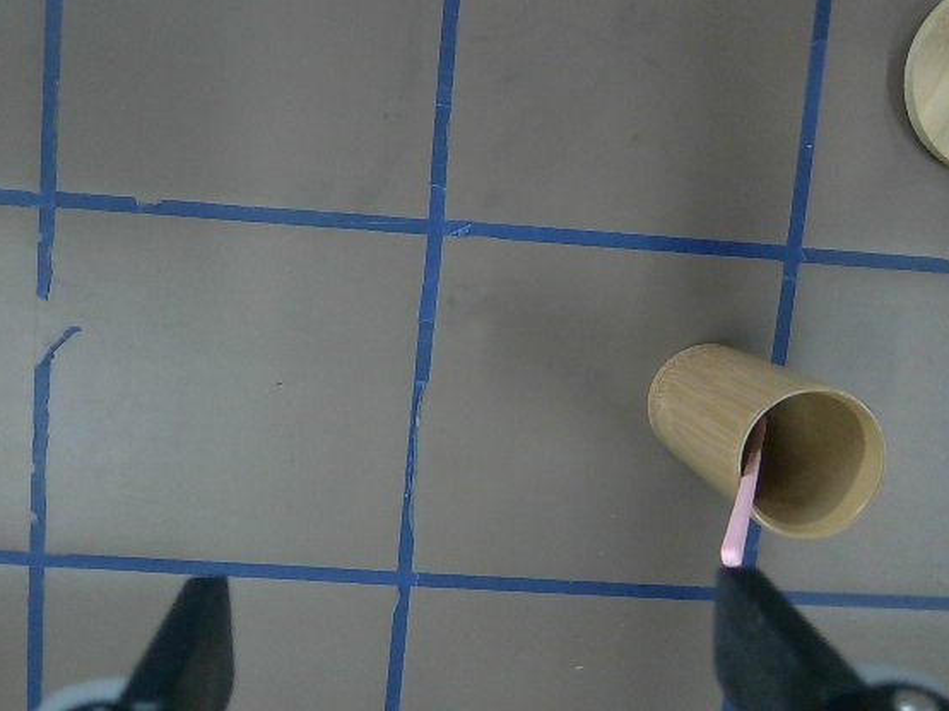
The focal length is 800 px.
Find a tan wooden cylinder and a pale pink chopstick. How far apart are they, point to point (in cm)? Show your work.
Tan wooden cylinder: pixel (710, 393), depth ≈ 45.0 cm
Pale pink chopstick: pixel (744, 498), depth ≈ 37.9 cm
Difference across the image ≈ 4.3 cm
Depth difference = 45.0 - 37.9 = 7.1 cm
Distance = √(difference across the image² + depth difference²) = √(4.3² + 7.1²) = 8.3 cm
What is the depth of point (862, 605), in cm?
55.2
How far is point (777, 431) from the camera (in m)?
0.497
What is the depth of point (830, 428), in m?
0.442
